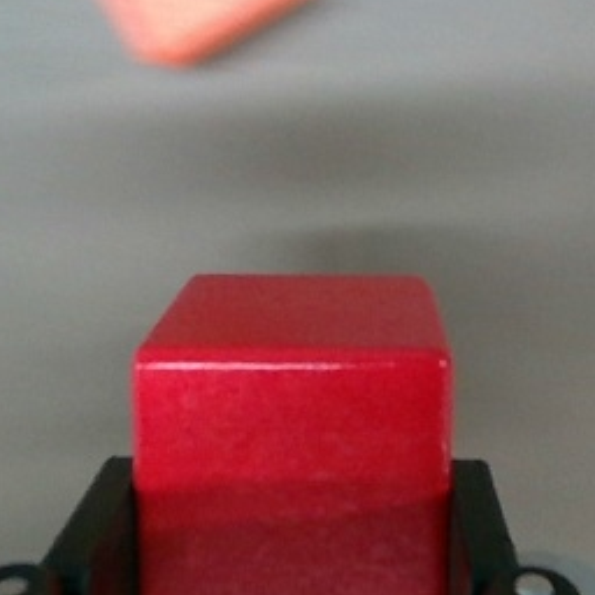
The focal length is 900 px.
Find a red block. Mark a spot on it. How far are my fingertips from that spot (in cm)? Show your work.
Where the fingertips would meet: pixel (294, 506), depth ≈ 16.4 cm
Red block: pixel (289, 393), depth ≈ 14.1 cm
Forward = object depth - fingertip depth = 14.1 - 16.4 = -2.3 cm
Right of the fingertips ≈ 0.1 cm
Down from the fingertips ≈ -2.6 cm
Distance = sqrt(forward^2 + right^2 + down^2) = sqrt((-2.3)^2 + 0.1^2 + (-2.6)^2) = 3.5 cm
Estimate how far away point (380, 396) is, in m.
0.141
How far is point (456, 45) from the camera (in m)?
0.288
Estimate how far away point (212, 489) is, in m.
0.143
